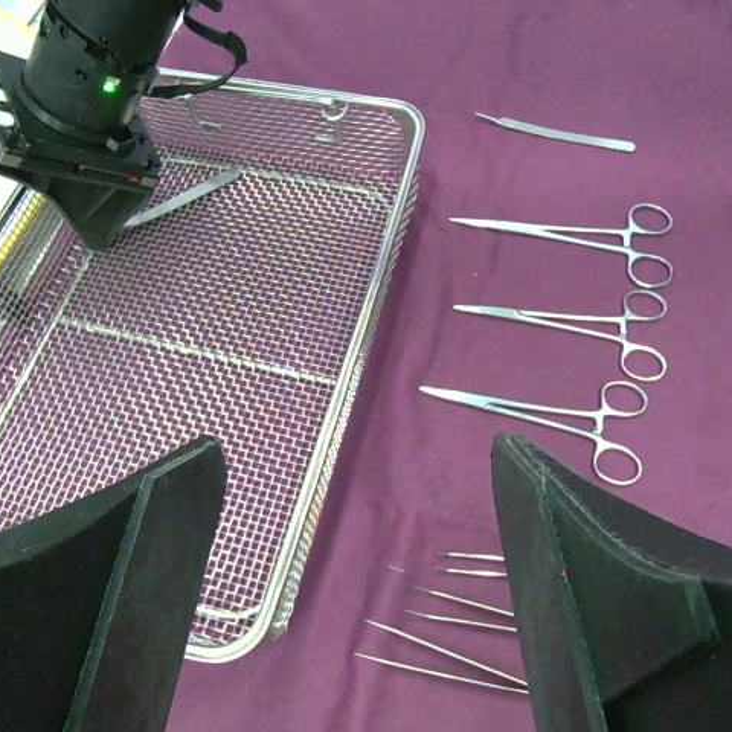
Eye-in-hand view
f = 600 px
Taken left-right from the claw, the tray @ [69, 365] is located 8 inches left.
Along the gripper's pointing direction, the tray @ [69, 365] lies ahead of the fingertips by 7 inches.
The thin strip @ [374, 624] sits 8 inches from the gripper's fingertips.
